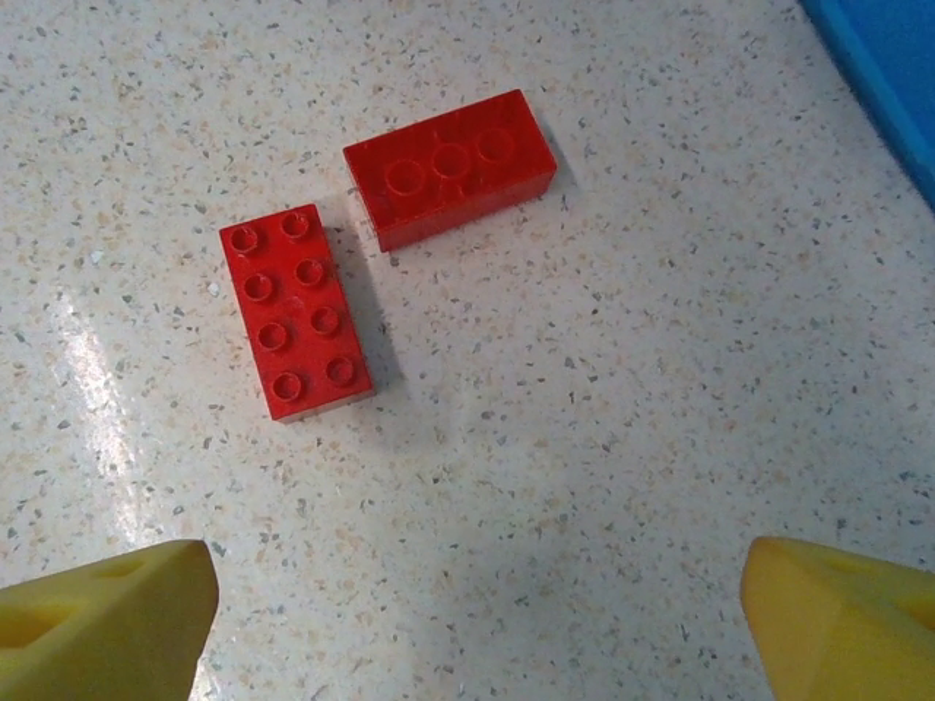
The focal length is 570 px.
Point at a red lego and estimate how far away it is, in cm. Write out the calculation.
Pixel: (430, 175)
Edge pixels: (363, 201), (541, 133)
Span in the image = √((541 - 363)² + (201 - 133)²) = 191 px
True span ≈ 6.4 cm
Depth = focal length × true span / span in the image = 570 × 6.4 / 191 = 19.1 cm
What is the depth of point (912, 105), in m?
0.194
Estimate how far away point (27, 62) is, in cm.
20.3
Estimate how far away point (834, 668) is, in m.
0.072
